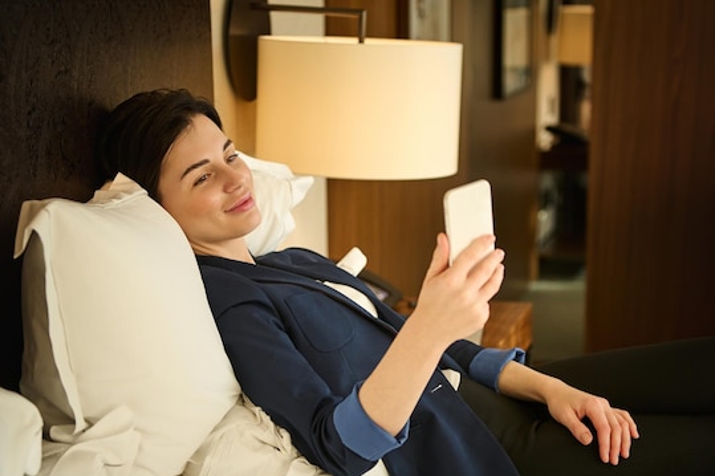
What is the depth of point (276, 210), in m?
2.018
